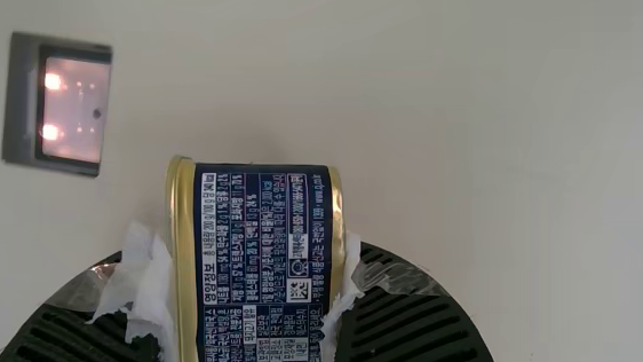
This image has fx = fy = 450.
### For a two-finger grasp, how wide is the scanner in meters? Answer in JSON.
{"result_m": 0.052}

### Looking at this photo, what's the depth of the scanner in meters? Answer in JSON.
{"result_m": 0.217}

